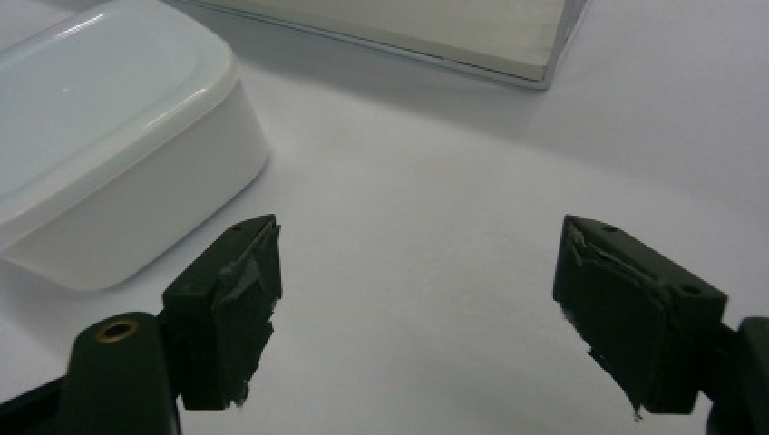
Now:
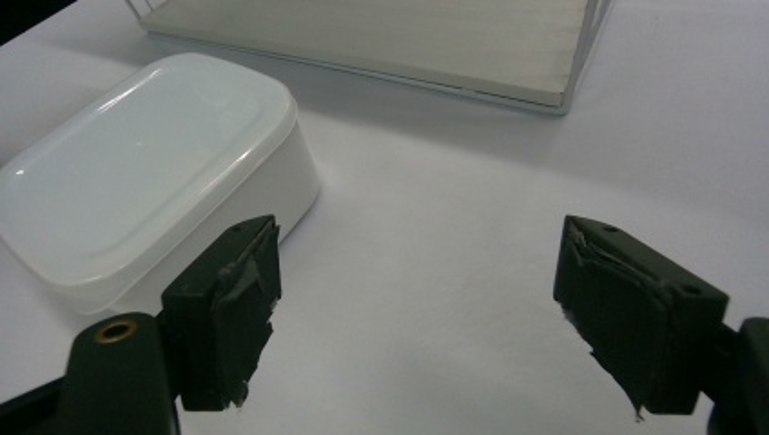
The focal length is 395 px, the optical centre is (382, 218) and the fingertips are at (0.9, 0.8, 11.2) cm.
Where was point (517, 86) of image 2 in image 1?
[498, 57]
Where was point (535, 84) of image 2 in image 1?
[518, 56]
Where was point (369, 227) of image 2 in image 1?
[322, 199]
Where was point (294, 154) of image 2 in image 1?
[238, 116]
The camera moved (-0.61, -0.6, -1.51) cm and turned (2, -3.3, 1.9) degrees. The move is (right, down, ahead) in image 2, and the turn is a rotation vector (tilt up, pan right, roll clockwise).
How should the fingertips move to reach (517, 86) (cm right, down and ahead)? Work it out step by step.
Same point in image 1: (498, 57)
Lens distortion: small
Without the rotation = (498, 57) rotated by (-2, 3.3, -1.9) degrees = (516, 66)
Disparity in y = 66 - 86 = -20 px
Pixels from centre = 66 - 218 = -152 px
Depth = (focal length * move down - pixels from centre * move ahead) / disparity = (395 * (-0.6) - (-152) * (-1.51)) / (-20) = (-237 - 229.52) / (-20) = -466.52 / (-20) = 23.3 cm
Right of the camera = (x - centre x) * depth / focal length = (517 - 382) * 23.3 / 395 = 8.0 cm
Down from the camera = (y - centre y) * depth / focal length = (86 - 218) * 23.3 / 395 = -7.8 cm
From the fingertips = (right, down, depth) - fingertips = (8.0, -7.8, 23.3) - (0.9, 0.8, 11.2) = (7.1, -8.6, 12.1) cm
Between the fingers? no
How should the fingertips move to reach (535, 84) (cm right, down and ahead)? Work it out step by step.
Same point in image 1: (518, 56)
Lens distortion: small
Without the rotation = (518, 56) rotated by (-2, 3.3, -1.9) degrees = (537, 64)
Disparity in y = 64 - 84 = -20 px
Pixels from centre = 64 - 218 = -154 px
Depth = (focal length * move down - pixels from centre * move ahead) / disparity = (395 * (-0.6) - (-154) * (-1.51)) / (-20) = (-237 - 232.54) / (-20) = -469.54 / (-20) = 23.5 cm
Right of the camera ~ 9.2 cm
Down from the camera ~ -8.1 cm
From the fingertips = (right, down, depth) - fingertips = (9.2, -8.1, 23.5) - (0.9, 0.8, 11.2) = (8.3, -8.9, 12.3) cm
Between the fingers? no
